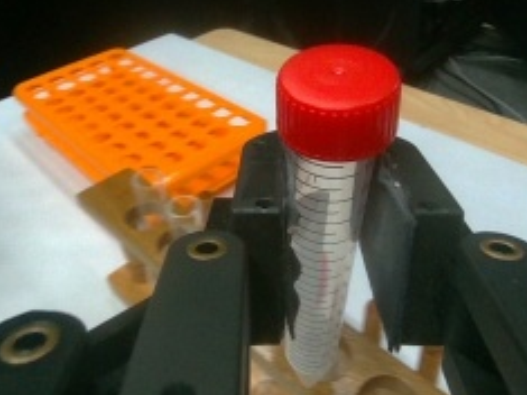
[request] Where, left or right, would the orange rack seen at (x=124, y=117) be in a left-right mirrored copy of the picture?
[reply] right
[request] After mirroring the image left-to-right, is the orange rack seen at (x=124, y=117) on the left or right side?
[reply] right
